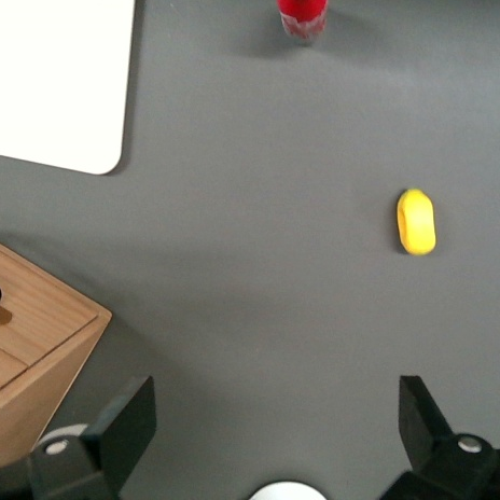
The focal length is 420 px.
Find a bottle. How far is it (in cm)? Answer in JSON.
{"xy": [301, 1], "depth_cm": 38.0}
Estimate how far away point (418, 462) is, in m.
0.112
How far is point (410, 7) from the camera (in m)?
0.502
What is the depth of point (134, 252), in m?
0.583
